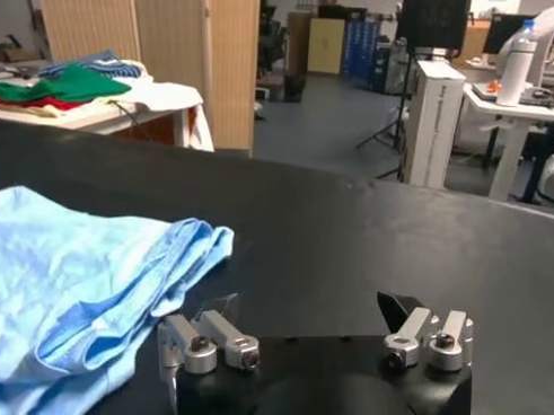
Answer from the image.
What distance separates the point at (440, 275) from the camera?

Around 0.37 meters.

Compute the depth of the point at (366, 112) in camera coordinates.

Looks like 4.64 meters.

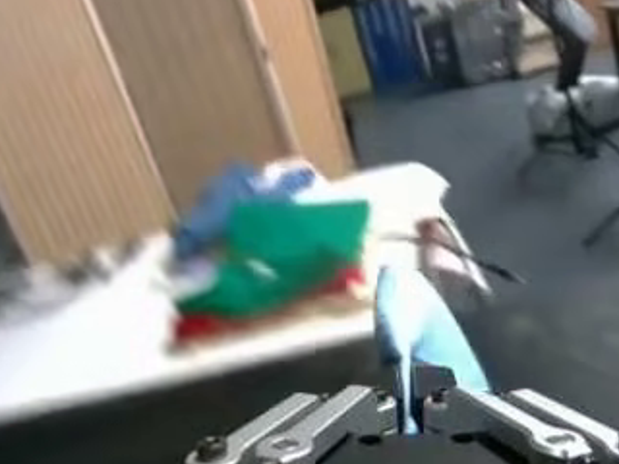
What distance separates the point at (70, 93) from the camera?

Around 2.11 meters.

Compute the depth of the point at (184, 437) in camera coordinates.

Looks like 0.56 meters.

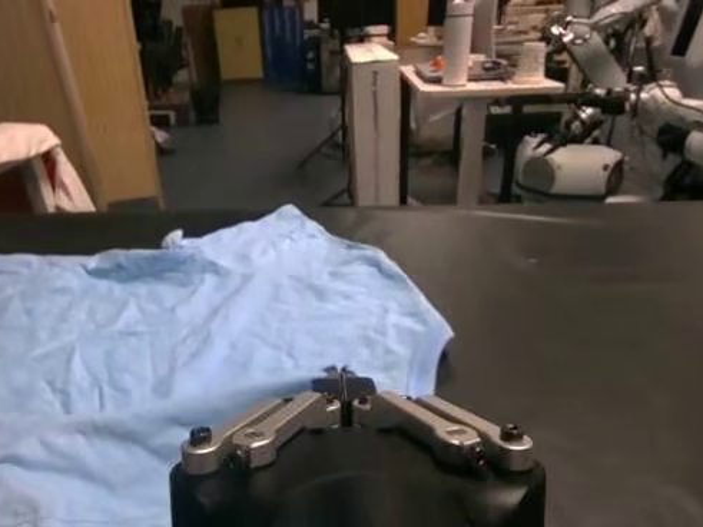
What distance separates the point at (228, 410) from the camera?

Around 0.27 meters.

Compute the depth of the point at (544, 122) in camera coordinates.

Looks like 3.06 meters.

